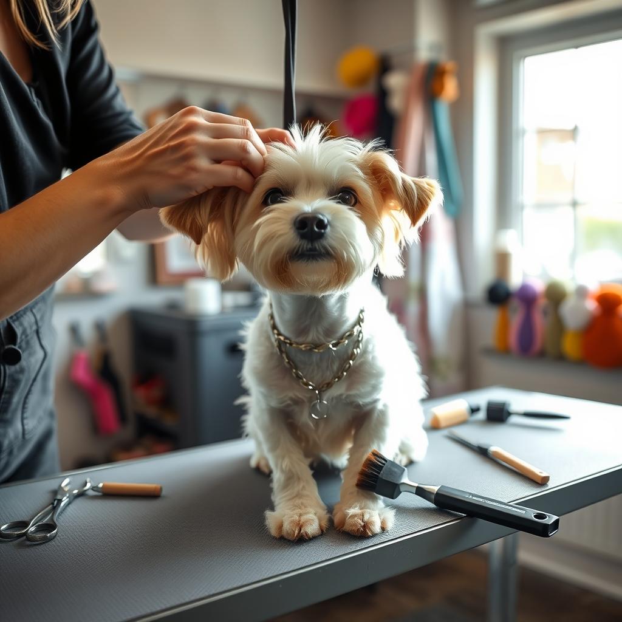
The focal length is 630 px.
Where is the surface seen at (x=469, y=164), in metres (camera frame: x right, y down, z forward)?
(0.68, -0.62, 2.68)

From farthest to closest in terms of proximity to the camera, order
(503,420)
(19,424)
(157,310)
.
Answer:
(157,310) → (503,420) → (19,424)

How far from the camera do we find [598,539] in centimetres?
211

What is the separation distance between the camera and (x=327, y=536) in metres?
0.77

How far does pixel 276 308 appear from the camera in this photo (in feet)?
3.05

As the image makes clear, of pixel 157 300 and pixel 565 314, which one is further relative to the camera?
pixel 157 300

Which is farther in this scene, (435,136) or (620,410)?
(435,136)

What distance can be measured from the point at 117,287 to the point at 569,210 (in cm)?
190

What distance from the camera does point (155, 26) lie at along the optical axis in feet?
8.21

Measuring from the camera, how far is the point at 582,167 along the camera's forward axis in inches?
97.3

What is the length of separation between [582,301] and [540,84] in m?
1.02

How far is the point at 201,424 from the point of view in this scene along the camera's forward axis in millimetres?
2307

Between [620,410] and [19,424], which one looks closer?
[19,424]

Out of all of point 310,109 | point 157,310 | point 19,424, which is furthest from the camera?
point 310,109

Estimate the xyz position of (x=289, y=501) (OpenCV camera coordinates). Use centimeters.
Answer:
(-3, 25, 84)

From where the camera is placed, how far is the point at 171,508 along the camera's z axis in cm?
89

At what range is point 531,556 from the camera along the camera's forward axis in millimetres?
2395

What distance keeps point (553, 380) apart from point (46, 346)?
1.93m

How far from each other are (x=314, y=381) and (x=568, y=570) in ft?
6.13

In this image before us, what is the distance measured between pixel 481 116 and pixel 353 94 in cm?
73

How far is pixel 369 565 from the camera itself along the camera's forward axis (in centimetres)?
72

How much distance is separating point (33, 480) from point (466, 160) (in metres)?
2.22

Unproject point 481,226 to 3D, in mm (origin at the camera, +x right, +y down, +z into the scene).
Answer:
(737, -365, 2705)
